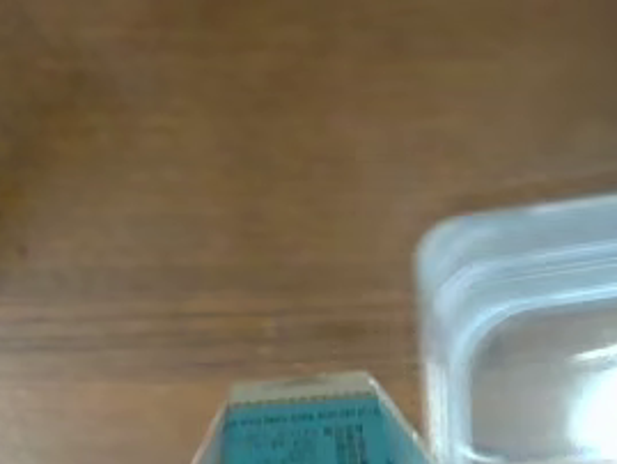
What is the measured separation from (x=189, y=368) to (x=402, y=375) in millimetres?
84

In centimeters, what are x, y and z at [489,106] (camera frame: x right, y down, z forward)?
(6.5, -4.4, 26.5)

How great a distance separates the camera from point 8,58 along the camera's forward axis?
259mm

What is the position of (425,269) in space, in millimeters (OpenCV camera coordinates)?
(44, 14, 280)

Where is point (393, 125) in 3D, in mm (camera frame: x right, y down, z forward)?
(30, -38, 266)

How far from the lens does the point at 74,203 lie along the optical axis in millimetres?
272

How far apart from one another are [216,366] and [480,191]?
12.1cm

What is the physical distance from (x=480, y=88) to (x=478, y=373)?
11.1 cm

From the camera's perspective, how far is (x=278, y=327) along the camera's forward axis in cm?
28.6

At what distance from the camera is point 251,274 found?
280 millimetres

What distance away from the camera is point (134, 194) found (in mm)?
272

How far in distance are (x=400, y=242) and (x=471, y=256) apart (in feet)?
0.091

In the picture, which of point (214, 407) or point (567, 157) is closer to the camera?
point (567, 157)

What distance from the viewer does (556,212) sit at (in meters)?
0.275

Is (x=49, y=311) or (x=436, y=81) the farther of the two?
(x=49, y=311)

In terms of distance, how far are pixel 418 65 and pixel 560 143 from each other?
59 mm

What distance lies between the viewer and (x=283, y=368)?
0.954ft

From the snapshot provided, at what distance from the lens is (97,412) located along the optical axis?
294 millimetres

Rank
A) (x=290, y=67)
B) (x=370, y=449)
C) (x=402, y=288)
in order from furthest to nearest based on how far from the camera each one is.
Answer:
(x=402, y=288) > (x=290, y=67) > (x=370, y=449)

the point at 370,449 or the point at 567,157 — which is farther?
the point at 567,157

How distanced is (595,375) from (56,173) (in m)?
0.221

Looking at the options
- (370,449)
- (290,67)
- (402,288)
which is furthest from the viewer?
(402,288)

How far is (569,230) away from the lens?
0.277 meters
